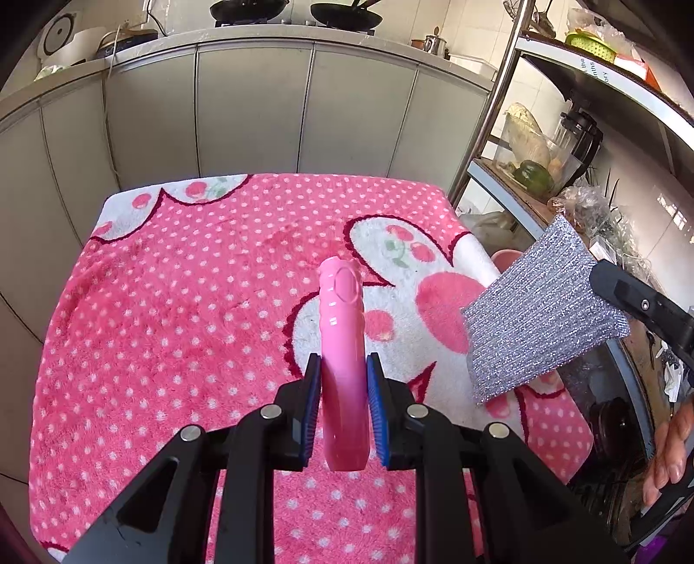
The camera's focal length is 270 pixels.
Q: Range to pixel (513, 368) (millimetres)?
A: Somewhere near 160 mm.
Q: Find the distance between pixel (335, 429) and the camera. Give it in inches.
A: Its depth is about 4.2 in.
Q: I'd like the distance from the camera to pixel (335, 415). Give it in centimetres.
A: It's about 10.9 cm away.
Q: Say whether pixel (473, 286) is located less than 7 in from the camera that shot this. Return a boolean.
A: false
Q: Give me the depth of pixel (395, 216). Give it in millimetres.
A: It's about 335 mm away.
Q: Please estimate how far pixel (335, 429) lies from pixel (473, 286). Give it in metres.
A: ~0.238 m
